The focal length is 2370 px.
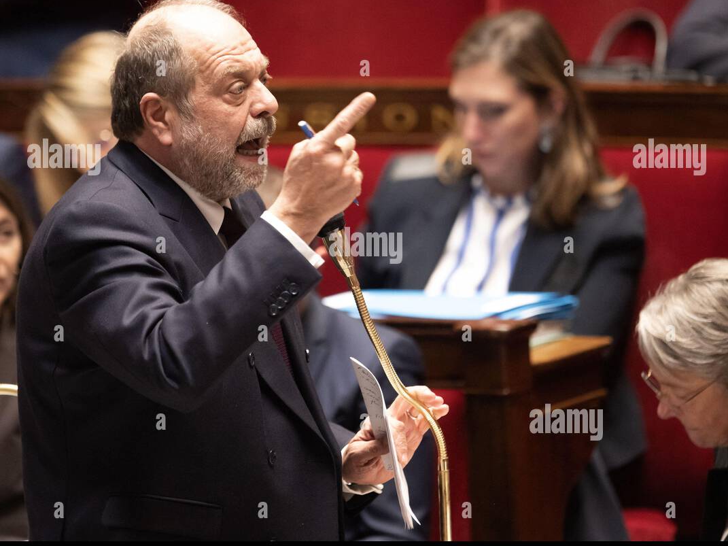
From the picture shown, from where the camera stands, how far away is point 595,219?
445cm

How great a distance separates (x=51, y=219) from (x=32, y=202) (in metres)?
2.80

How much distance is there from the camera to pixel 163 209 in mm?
2235

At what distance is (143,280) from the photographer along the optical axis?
6.70ft

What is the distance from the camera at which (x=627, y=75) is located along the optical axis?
193 inches

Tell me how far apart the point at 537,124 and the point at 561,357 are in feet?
3.83

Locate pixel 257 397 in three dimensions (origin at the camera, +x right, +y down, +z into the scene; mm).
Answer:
(-101, 118, 2246)

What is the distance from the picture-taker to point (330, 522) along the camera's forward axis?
239cm

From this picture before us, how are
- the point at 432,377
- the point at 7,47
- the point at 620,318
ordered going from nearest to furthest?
the point at 432,377 → the point at 620,318 → the point at 7,47

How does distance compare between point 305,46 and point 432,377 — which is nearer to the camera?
point 432,377

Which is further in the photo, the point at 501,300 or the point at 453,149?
the point at 453,149

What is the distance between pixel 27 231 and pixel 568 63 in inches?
45.8

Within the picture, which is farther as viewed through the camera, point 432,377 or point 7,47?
point 7,47

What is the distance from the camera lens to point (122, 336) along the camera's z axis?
200 cm

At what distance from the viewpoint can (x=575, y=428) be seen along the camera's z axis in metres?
3.64

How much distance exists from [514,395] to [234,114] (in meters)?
1.26

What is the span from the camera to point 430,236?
4727mm

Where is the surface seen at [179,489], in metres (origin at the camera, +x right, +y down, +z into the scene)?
(-0.17, 0.20, 2.19)

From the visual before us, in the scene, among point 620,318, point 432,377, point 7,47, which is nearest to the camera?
point 432,377

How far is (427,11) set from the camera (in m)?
5.89

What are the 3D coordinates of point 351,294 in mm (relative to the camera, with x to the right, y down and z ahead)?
(-21, 36, 3939)

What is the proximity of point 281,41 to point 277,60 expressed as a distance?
0.05 meters

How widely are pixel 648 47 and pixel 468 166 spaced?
940 millimetres
